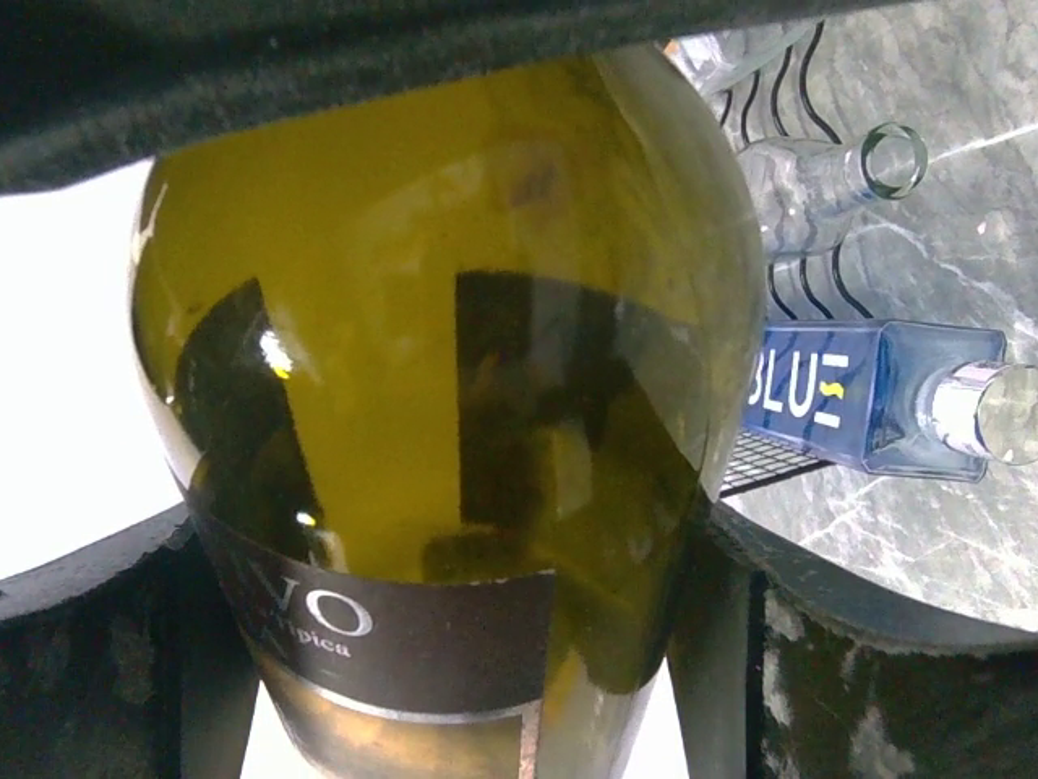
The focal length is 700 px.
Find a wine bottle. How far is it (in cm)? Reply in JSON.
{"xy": [451, 292], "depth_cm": 6.7}
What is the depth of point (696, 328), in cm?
7.9
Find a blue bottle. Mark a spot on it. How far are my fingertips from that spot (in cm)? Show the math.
Where the fingertips would meet: pixel (475, 476), depth ≈ 14.9 cm
Blue bottle: pixel (894, 398), depth ≈ 26.1 cm
Ahead = object depth - fingertip depth = 26.1 - 14.9 = 11.2 cm
Right of the fingertips ≈ 15.3 cm
Down from the fingertips ≈ -1.6 cm
Straight-line distance = √(ahead² + right² + down²) = √(11.2² + 15.3² + (-1.6)²) = 19.0 cm
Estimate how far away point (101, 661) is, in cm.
7.3
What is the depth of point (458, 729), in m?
0.09
